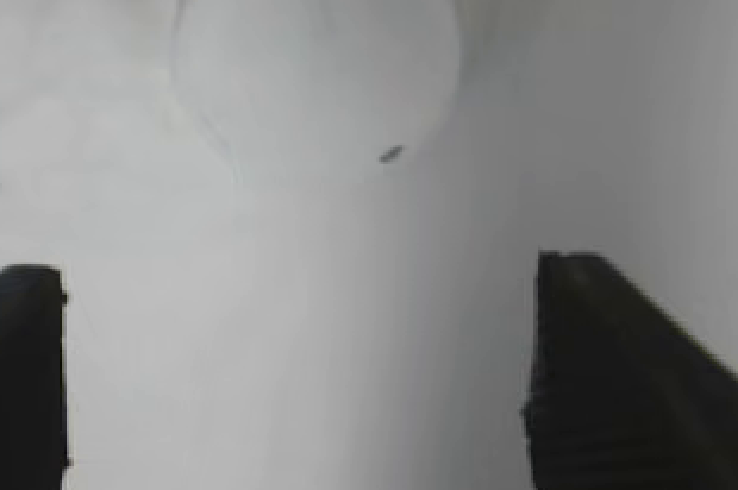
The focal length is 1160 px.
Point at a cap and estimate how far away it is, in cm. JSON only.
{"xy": [315, 39], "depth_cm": 16.0}
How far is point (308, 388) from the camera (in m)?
0.19
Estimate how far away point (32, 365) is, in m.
0.10
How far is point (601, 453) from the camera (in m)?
0.10
